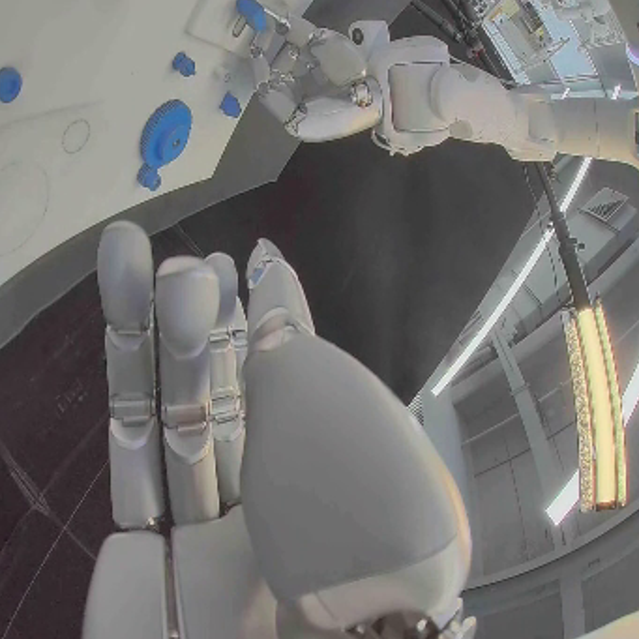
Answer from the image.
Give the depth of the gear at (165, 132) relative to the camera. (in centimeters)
18.8
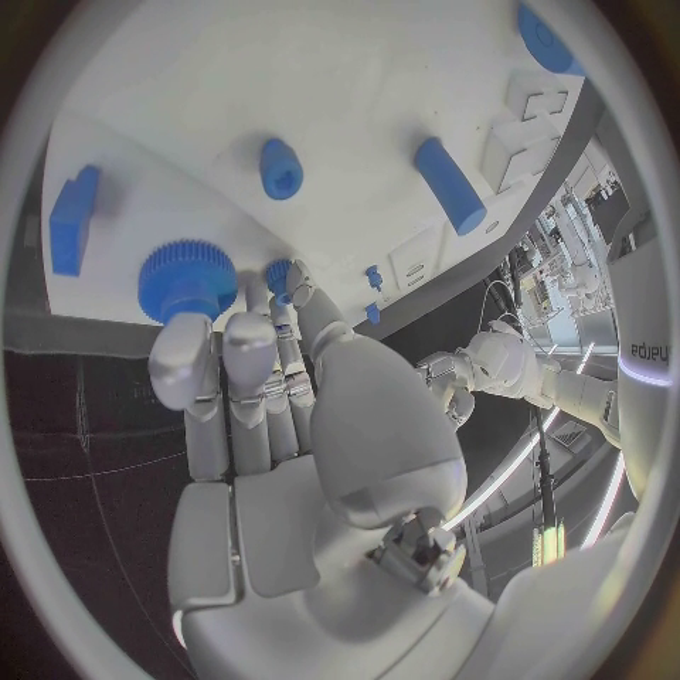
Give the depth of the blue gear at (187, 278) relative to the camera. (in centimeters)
7.9
